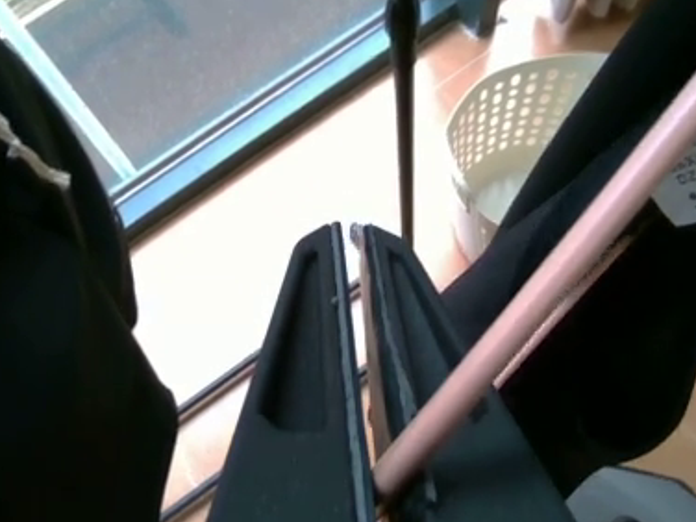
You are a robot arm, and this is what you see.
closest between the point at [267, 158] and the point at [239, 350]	the point at [239, 350]
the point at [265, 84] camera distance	1.5 m
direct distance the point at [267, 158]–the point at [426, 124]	0.4 m
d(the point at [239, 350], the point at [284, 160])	0.5 m
